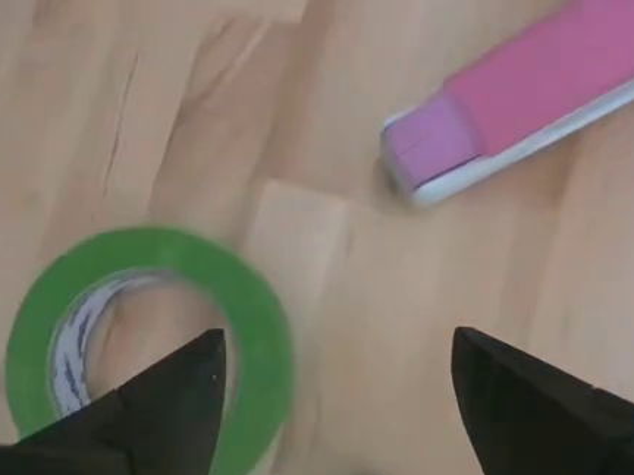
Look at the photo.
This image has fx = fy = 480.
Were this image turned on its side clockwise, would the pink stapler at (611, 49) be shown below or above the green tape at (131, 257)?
Below
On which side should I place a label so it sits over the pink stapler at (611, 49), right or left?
Right
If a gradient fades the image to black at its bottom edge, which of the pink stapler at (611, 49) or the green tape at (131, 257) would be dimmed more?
The green tape
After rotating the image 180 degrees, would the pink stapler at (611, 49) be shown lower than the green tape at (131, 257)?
Yes
